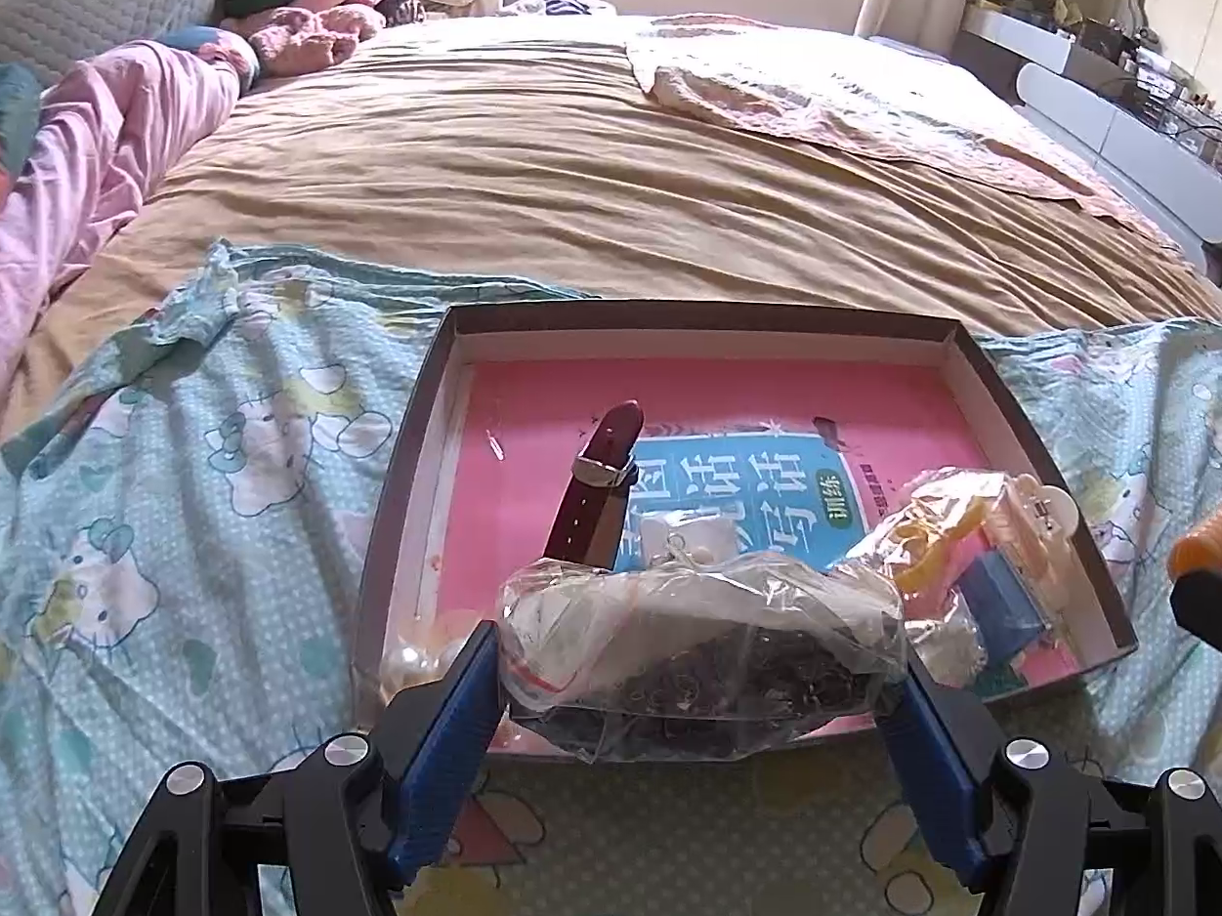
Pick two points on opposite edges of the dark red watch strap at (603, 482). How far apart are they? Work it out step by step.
Physical size ≈ 1.9 cm
Opposite edges: (571, 474), (629, 489)
Size in the image = √((629 - 571)² + (489 - 474)²) = 60 px
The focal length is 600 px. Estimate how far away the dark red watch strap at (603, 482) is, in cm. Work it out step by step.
Distance = focal length × physical size / size in the image = 600 × 1.9 / 60 = 19.0 cm
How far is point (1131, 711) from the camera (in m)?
0.211
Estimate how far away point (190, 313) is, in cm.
31.2
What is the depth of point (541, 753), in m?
0.159
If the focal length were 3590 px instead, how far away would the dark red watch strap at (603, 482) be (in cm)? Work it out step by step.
Distance = focal length × physical size / size in the image = 3590 × 1.9 / 60 = 113.7 cm
